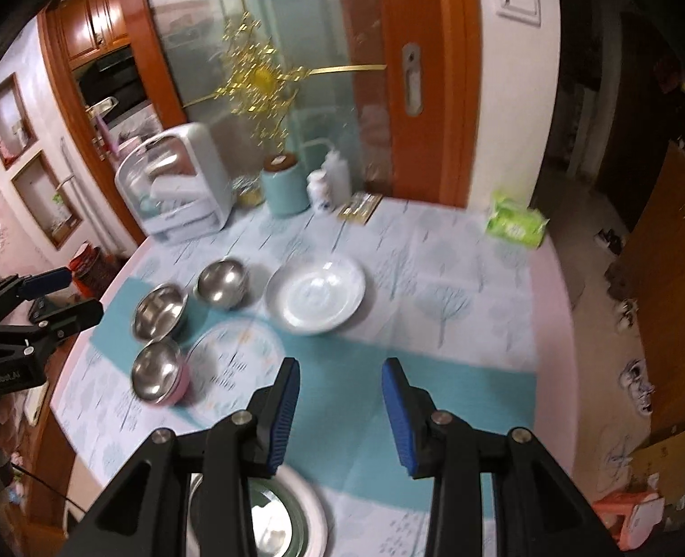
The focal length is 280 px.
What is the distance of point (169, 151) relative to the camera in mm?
523

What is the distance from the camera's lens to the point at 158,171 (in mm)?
549

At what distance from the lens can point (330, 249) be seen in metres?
0.572

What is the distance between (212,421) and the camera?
1.190 ft

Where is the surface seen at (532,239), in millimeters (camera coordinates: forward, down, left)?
(493, -90, -412)

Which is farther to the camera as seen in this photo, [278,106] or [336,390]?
[278,106]

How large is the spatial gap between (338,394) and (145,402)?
316 millimetres

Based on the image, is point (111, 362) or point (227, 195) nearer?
point (111, 362)

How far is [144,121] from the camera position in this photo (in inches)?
48.38

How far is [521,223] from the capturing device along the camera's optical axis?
499 millimetres

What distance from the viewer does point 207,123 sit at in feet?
2.188

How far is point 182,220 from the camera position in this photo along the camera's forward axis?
0.603 m

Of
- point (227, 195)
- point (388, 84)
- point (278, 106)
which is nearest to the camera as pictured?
point (388, 84)

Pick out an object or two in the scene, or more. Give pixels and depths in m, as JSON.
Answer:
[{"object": "white-rimmed green bowl", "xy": [285, 524], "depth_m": 0.243}, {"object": "white deep plate", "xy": [317, 294], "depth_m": 0.499}, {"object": "flat patterned plate", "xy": [236, 357], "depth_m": 0.435}]

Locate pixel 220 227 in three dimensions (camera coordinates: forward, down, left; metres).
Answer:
(0.667, -0.137, 0.319)

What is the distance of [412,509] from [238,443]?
1.097 feet

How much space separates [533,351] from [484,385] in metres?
0.112

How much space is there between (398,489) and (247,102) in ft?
2.851
